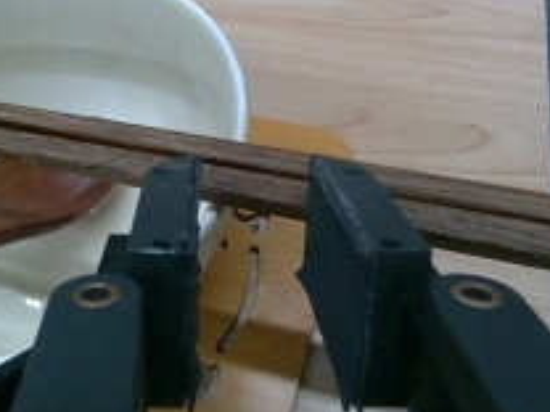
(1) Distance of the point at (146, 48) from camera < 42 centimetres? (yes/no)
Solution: Yes
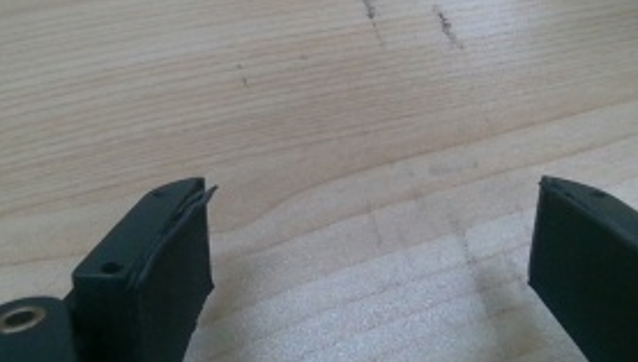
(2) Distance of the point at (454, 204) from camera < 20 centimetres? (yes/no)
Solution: Yes
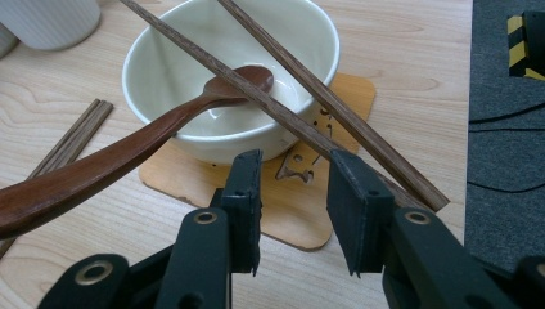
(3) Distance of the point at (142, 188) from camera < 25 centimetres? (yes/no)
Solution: Yes
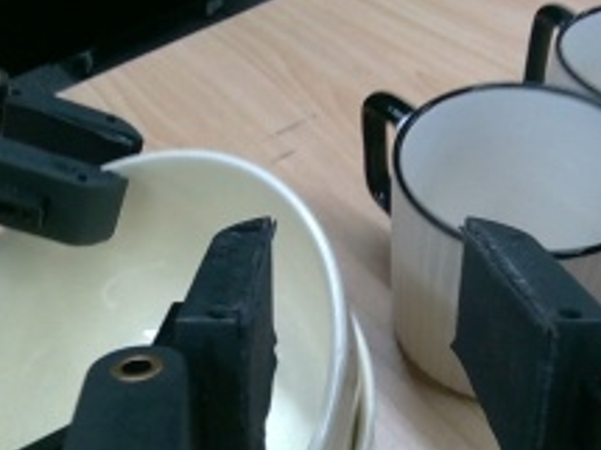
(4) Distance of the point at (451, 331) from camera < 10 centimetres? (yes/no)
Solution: No
